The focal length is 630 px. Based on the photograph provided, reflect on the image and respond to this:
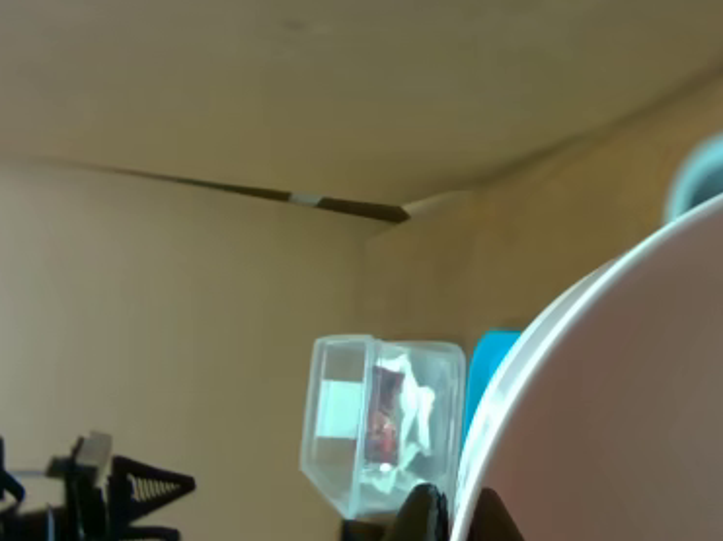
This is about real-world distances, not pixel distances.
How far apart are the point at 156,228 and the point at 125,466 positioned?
1.968ft

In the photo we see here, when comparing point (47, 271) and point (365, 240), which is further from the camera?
point (365, 240)

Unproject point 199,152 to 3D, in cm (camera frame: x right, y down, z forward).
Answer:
(-18.6, -13.9, 78.5)

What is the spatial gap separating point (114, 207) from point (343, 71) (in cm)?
79.9

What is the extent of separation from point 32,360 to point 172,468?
11.03 inches

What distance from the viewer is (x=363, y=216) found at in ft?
4.064

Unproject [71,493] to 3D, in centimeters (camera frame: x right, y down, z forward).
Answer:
(-26.5, 20.7, 62.0)

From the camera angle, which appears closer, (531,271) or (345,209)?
(531,271)

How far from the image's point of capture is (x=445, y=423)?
65.4 centimetres

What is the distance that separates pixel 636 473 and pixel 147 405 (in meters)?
1.104

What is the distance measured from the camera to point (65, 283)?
1.108m

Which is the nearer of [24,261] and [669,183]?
[669,183]

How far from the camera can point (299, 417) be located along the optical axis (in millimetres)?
1175

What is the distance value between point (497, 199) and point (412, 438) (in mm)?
285

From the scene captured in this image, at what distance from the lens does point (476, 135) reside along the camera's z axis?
0.533 meters

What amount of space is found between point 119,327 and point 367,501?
59.5cm

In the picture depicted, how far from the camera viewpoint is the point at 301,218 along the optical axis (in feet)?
4.016

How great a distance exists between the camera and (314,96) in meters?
0.516

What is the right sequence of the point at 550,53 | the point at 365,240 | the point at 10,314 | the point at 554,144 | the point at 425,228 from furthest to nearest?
the point at 365,240 → the point at 10,314 → the point at 425,228 → the point at 554,144 → the point at 550,53

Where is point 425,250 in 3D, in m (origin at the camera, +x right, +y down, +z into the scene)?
(0.086, -0.027, 0.822)

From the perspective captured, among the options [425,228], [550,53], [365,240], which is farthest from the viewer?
[365,240]

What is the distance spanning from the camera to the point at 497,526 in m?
0.075

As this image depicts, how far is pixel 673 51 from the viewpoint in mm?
339
